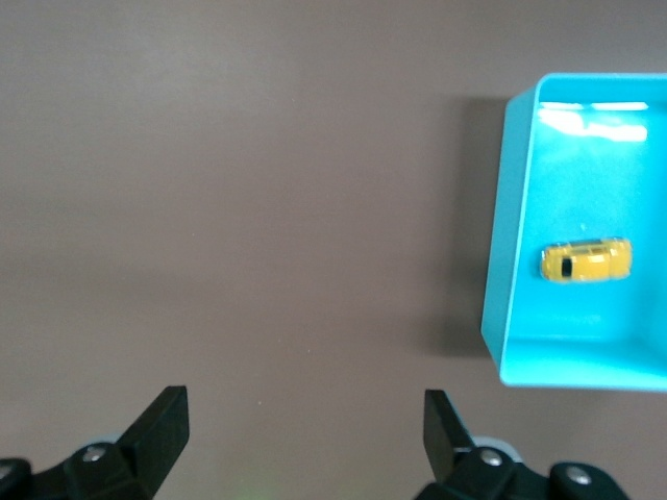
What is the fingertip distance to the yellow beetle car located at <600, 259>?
44.7 cm
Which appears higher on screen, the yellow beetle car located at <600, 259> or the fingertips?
the yellow beetle car located at <600, 259>
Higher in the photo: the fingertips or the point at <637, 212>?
the point at <637, 212>
